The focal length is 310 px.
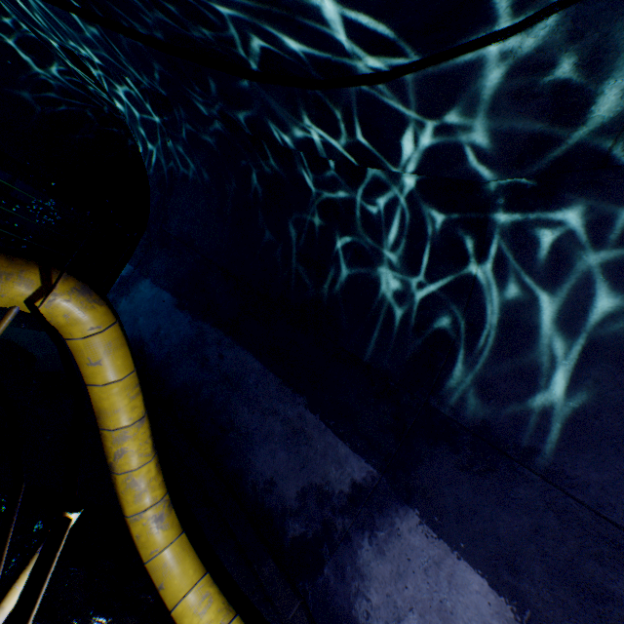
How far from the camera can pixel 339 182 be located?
3.54 meters

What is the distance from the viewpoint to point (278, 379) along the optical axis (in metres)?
4.66

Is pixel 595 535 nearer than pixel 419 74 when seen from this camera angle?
No

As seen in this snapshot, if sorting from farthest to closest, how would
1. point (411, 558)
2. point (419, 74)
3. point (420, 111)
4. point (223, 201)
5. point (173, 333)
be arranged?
point (173, 333) → point (223, 201) → point (411, 558) → point (420, 111) → point (419, 74)

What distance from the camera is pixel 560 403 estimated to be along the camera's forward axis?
2461 millimetres

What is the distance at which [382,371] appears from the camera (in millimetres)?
3836

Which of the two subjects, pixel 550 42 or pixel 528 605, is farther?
pixel 528 605

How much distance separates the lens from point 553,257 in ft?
7.48

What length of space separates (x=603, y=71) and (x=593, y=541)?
2.83 metres

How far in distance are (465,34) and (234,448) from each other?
4.95 meters

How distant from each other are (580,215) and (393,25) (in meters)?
1.62

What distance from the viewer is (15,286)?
215 cm

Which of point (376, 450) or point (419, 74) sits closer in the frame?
point (419, 74)

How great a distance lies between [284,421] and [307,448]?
1.73 ft

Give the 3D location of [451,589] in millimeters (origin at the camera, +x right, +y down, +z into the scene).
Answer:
(1168, 2315, 2604)

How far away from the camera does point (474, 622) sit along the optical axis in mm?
2418

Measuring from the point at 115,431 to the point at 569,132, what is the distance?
12.8 ft

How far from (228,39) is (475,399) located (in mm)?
3849

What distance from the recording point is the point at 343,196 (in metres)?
3.64

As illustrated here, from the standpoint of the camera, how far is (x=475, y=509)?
274cm

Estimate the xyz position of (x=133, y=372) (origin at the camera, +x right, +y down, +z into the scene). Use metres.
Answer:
(-1.64, 0.56, 2.86)

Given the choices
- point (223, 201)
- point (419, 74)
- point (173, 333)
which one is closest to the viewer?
point (419, 74)

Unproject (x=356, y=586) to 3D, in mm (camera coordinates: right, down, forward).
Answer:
(442, 2737, 3111)
